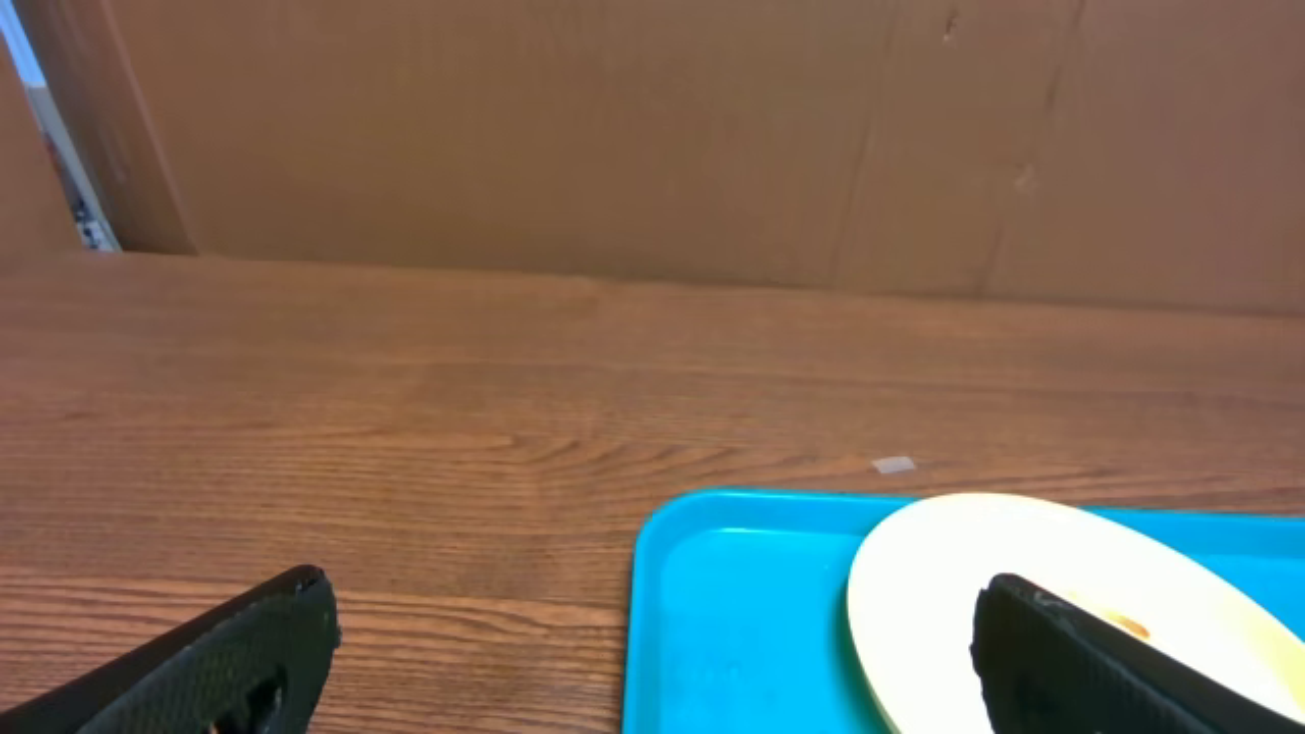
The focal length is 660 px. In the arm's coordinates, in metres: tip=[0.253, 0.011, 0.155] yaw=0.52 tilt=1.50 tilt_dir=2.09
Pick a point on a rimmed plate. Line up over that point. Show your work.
Rimmed plate: pixel (959, 592)
Going straight down, the gripper lands: below the picture
Error right in the picture ~ 0.155 m
Error up in the picture ~ 0.152 m
Picture right, in the arm's axes = (cos(yaw), sin(yaw)) = (cos(0.52), sin(0.52)) = (0.868, 0.497)
Picture up, in the arm's axes = (-sin(yaw), cos(yaw)) = (-0.497, 0.868)
Move = error right * picture right + error up * picture up = 0.155 * (0.868, 0.497) + 0.152 * (-0.497, 0.868) = (0.059, 0.209) m
Goal = tip + move = (0.253, 0.011) + (0.059, 0.209) = (0.312, 0.220) m
Distance to move = sqrt(0.059**2 + 0.209**2) = 0.217 m
Lined up already (within 0.02 m)? 0.217 >= 0.02, so no
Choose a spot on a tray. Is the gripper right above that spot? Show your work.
Tray: pixel (737, 610)
Going straight down, the gripper lands: below the picture
Error right in the picture ~ 0.048 m
Error up in the picture ~ 0.138 m
Picture right, in the arm's axes = (cos(yaw), sin(yaw)) = (cos(0.52), sin(0.52)) = (0.868, 0.497)
Picture up, in the arm's axes = (-sin(yaw), cos(yaw)) = (-0.497, 0.868)
Move = error right * picture right + error up * picture up = 0.048 * (0.868, 0.497) + 0.138 * (-0.497, 0.868) = (-0.027, 0.144) m
Goal = tip + move = (0.253, 0.011) + (-0.027, 0.144) = (0.226, 0.155) m
Distance to move = sqrt((-0.027)**2 + 0.144**2) = 0.147 m
Lined up (within 0.02 m)? 0.147 >= 0.02, so no
